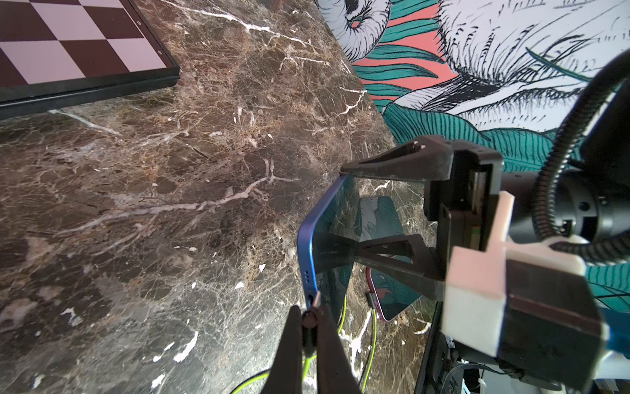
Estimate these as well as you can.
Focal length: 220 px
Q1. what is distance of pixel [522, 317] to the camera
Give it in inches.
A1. Roughly 3.2in

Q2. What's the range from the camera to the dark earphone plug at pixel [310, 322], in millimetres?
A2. Roughly 84mm

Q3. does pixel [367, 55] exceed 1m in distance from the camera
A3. No

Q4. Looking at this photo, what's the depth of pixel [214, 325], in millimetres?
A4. Roughly 190mm

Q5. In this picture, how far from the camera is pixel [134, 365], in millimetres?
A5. Roughly 154mm

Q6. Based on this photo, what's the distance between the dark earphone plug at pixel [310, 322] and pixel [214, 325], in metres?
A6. Roughly 0.147m

